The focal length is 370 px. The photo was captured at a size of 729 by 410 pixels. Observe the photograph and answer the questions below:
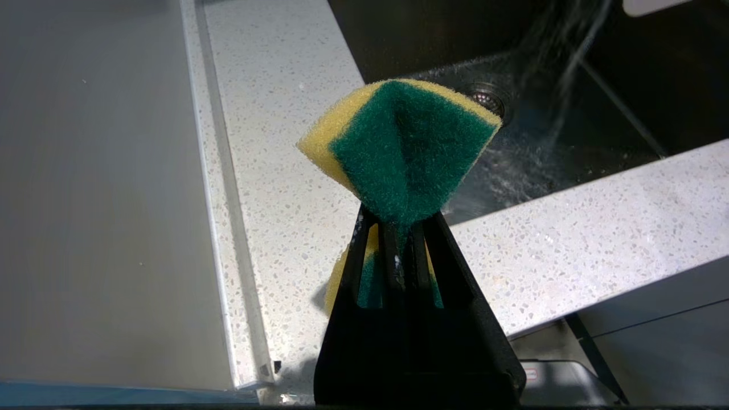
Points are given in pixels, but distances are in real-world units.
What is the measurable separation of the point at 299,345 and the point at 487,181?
1.356 feet

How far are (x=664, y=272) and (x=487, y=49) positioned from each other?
541mm

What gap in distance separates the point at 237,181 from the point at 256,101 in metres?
0.102

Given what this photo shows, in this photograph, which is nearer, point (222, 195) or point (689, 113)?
point (222, 195)

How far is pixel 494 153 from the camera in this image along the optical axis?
0.616m

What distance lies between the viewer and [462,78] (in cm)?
70.2

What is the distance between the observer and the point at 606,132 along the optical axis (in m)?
0.643

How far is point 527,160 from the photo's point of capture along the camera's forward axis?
2.025ft

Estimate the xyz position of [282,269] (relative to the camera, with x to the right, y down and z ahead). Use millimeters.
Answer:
(-68, 50, 312)

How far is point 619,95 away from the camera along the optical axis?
2.205ft

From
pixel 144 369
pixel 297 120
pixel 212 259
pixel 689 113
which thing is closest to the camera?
pixel 144 369

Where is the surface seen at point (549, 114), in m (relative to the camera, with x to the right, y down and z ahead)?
(0.331, -0.170, 0.660)

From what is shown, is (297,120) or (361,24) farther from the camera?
(361,24)

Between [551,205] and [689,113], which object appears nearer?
[551,205]

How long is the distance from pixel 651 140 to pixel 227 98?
2.221ft

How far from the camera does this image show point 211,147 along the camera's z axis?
318 mm

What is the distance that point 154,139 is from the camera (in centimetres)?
26.1

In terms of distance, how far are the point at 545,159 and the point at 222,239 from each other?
0.543m

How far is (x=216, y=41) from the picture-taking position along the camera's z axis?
438 mm

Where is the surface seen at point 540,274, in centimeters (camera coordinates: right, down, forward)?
(14.7, 5.4, 31.0)

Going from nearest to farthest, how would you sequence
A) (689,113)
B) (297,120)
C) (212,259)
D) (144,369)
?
(144,369), (212,259), (297,120), (689,113)

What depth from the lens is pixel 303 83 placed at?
1.355 ft

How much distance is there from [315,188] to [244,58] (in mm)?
197
